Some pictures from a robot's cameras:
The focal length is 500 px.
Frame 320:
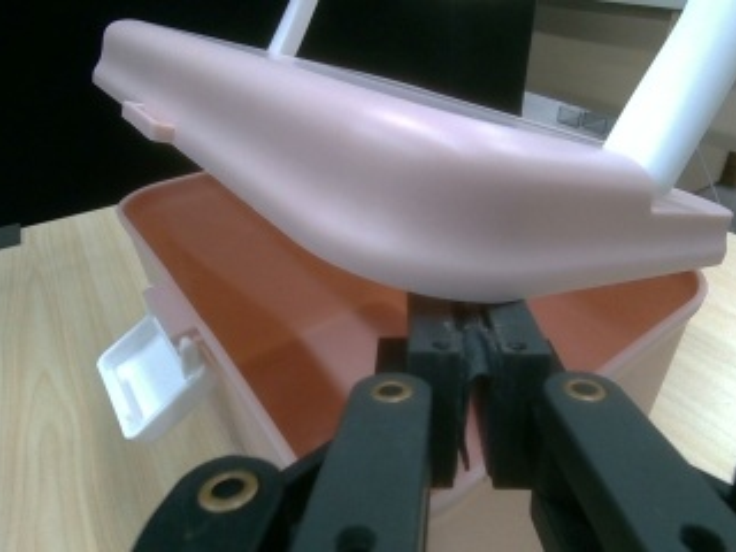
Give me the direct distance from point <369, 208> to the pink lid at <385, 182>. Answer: Approximately 0.5 cm.
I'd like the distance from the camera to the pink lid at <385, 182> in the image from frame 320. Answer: Approximately 8.0 cm.
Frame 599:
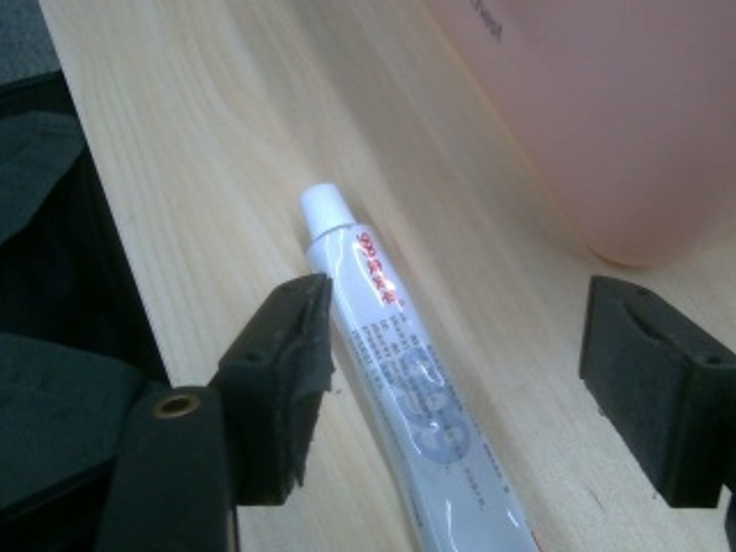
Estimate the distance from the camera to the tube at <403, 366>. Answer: Approximately 13.0 cm.
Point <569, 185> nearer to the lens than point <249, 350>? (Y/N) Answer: N.
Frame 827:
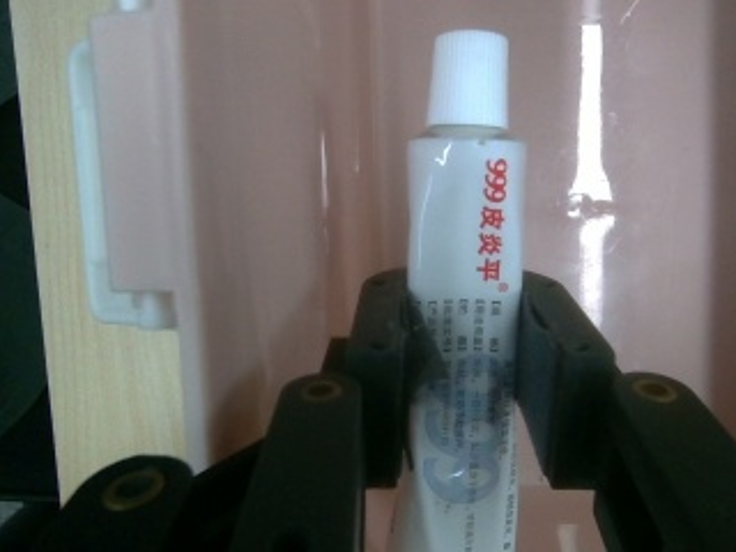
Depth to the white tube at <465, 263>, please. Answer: Approximately 7.4 cm.
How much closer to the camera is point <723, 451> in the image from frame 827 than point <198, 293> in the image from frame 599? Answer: 11.0 cm.
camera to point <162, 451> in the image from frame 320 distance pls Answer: Approximately 27.7 cm.
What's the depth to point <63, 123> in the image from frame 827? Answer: Approximately 20.0 cm.
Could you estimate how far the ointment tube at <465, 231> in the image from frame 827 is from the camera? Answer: Approximately 7.4 cm.
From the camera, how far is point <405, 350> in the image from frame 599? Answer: Approximately 13.2 cm.
